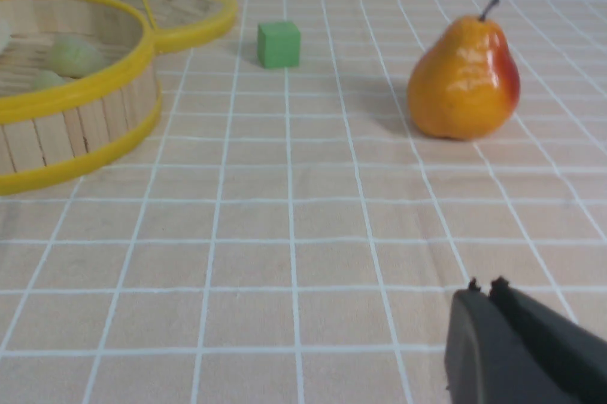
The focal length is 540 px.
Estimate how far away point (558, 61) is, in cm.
54.2
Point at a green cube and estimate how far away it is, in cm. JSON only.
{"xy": [279, 35], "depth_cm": 51.1}
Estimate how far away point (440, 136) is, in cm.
42.2
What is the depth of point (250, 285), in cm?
29.7
